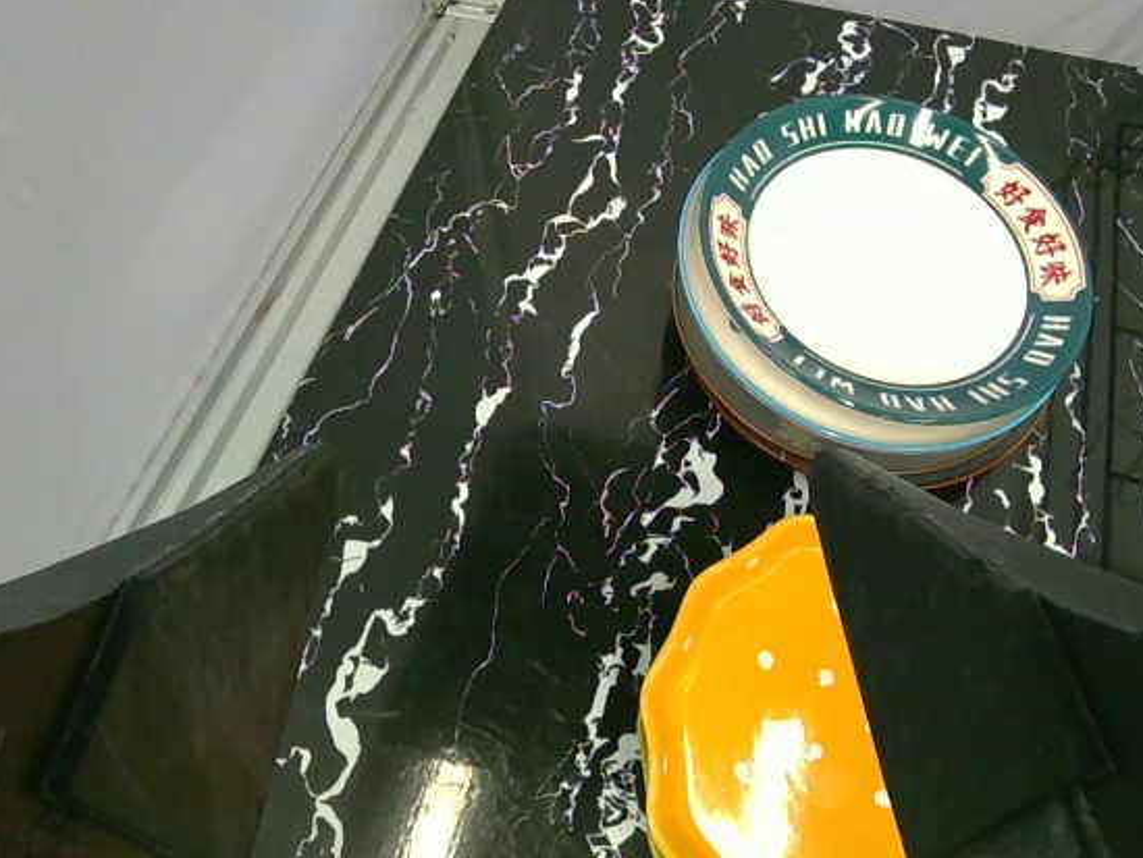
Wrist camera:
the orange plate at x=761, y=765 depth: 334 millimeters
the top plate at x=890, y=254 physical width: 200 millimeters
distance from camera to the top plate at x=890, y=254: 424 millimeters
